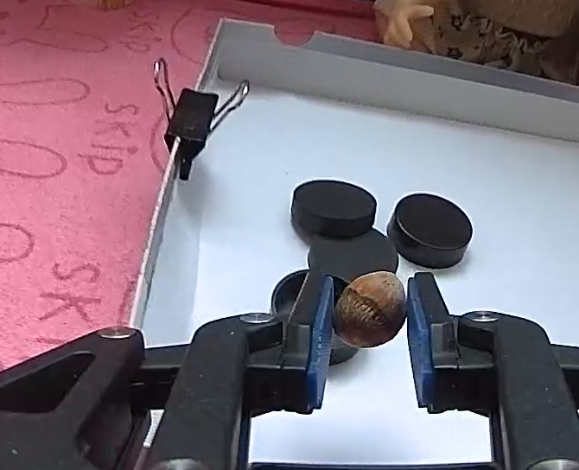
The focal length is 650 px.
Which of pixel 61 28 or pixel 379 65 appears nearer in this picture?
pixel 379 65

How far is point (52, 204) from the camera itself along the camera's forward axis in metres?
0.249

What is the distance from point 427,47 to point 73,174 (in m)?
0.205

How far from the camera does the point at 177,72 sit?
1.110 feet

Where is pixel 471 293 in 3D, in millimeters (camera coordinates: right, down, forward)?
(72, 24, 251)

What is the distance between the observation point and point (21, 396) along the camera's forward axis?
0.287ft

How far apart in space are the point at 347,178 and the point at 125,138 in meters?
0.104

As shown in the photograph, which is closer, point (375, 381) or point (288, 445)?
point (288, 445)

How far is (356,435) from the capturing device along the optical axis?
0.648 feet

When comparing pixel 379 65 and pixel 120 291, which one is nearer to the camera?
pixel 120 291

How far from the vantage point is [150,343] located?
18.3cm

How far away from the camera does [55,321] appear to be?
21.0cm

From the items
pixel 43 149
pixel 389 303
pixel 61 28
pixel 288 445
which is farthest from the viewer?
pixel 61 28

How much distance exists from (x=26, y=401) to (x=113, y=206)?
17.5cm

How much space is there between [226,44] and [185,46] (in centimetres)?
5.1

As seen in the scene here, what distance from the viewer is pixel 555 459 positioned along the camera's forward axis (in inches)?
2.51

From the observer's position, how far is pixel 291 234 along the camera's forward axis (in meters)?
0.257

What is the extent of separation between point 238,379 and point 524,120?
30.0 cm

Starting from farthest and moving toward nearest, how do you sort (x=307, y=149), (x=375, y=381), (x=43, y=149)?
(x=307, y=149), (x=43, y=149), (x=375, y=381)

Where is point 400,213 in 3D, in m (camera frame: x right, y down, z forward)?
(0.045, -0.008, 0.260)

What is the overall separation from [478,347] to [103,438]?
6.2 centimetres

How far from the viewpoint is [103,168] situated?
0.270 meters

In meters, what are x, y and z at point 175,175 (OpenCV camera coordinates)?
(-0.043, -0.022, 0.242)
